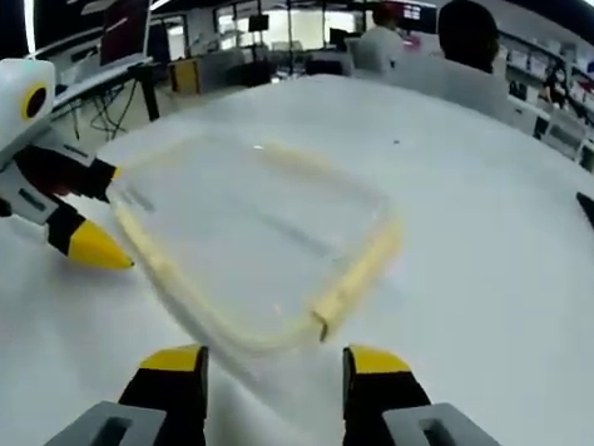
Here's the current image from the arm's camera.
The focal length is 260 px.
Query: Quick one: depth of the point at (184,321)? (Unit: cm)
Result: 15.1
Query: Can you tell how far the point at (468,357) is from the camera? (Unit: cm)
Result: 12.9
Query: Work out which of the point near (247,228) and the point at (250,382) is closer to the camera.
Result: point at (250,382)
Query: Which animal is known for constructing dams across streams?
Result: The beaver is known for constructing dams from branches and mud.
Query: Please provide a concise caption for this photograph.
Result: A robotic gripper faces a translucent, yellow-edged object on a white tabletop in a busy indoor workspace.
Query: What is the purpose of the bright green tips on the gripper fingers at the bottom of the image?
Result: The tips are yellow, not green; their purpose is not shown.
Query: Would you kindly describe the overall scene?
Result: The view looks across a broad white surface on which a clear, roughly rectangular object with pale yellow edges rests, somewhat blurred. Black and yellow gripper fingers appear at the bottom, and another robotic gripper reaches in from the left. In the background, people are present in a room with desks, shelves and bright windows.
